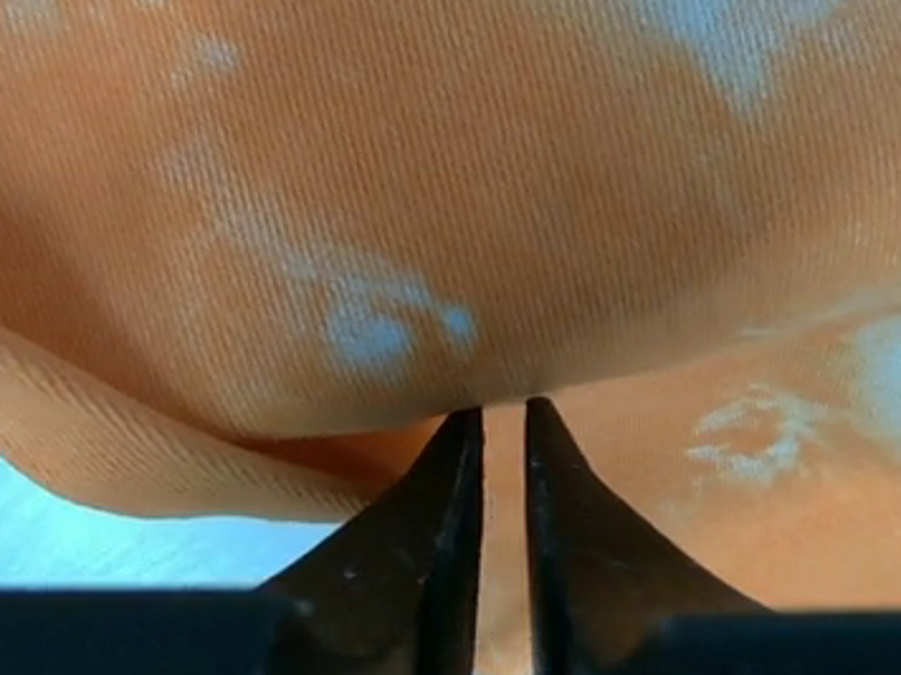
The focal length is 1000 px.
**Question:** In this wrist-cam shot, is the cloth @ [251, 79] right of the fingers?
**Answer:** no

